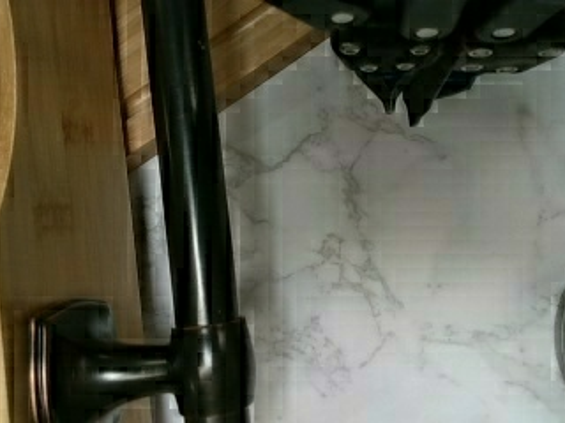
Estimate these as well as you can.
- What is the distance between the camera and pixel [232, 32]? Round it.
- Approximately 0.25 meters.
- From where this photo was taken, how far away is pixel [239, 138]? Round it.
- Its depth is about 0.27 meters.
- Which is closer to the camera if you compare pixel [177, 101] and pixel [527, 198]?
- That's pixel [177, 101].
- Tell me which of pixel [154, 141] and pixel [186, 360] sits nearer to the lens.
- Pixel [186, 360] is closer.
